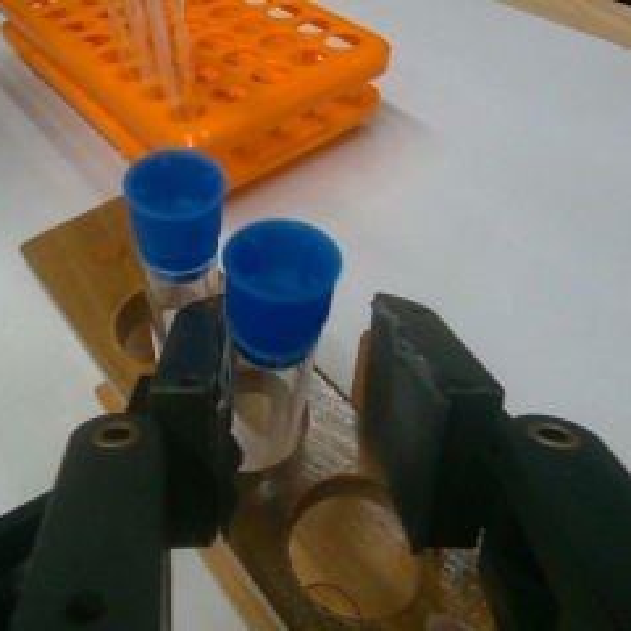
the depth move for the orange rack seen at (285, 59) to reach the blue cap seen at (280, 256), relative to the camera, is closer
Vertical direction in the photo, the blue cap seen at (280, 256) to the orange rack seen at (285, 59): up.
